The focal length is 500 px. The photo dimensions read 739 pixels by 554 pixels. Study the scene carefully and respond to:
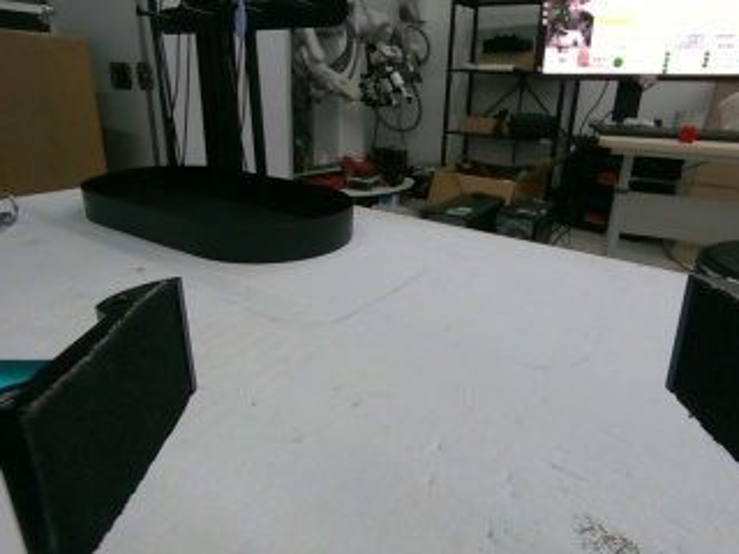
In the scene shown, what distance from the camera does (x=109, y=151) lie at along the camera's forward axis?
8.214 feet

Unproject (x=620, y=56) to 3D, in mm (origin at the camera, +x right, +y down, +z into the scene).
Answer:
(766, -674, 1512)

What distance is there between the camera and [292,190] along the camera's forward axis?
0.525 m

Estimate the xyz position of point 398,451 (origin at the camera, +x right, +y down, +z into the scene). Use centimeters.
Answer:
(1.2, 6.9, 19.8)

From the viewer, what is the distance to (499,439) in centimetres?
20.5

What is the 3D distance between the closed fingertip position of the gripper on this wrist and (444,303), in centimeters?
21.8

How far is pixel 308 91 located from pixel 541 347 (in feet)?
10.215

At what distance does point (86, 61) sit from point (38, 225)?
1.957 m

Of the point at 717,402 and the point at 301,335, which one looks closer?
the point at 717,402

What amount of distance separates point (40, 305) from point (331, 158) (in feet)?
10.179

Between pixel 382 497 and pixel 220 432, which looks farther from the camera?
pixel 220 432

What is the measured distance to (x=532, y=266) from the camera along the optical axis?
1.287ft

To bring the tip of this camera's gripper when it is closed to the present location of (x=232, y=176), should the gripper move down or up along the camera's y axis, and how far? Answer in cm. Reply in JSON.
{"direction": "up", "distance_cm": 12.3}

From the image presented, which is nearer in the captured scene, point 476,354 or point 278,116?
point 476,354

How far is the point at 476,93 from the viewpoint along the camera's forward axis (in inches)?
130.22

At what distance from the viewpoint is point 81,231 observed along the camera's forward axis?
455 mm

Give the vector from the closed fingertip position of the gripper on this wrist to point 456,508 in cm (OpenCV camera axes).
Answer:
(2.0, 7.2, 6.0)

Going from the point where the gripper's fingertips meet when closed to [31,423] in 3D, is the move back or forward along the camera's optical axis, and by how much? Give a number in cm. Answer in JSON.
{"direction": "back", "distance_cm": 5.9}

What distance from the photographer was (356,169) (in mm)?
3232

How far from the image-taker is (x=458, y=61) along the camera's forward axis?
10.540 ft

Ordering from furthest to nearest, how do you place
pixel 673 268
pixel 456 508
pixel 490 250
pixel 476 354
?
1. pixel 673 268
2. pixel 490 250
3. pixel 476 354
4. pixel 456 508

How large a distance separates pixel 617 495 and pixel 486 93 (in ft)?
11.217

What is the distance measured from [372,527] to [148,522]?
7.3cm

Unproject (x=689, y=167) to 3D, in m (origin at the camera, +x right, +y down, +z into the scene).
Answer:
(1.504, -0.516, 2.322)

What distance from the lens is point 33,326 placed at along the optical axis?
0.287 meters

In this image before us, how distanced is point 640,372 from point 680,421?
0.039 metres

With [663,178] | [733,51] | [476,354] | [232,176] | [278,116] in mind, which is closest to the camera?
[476,354]
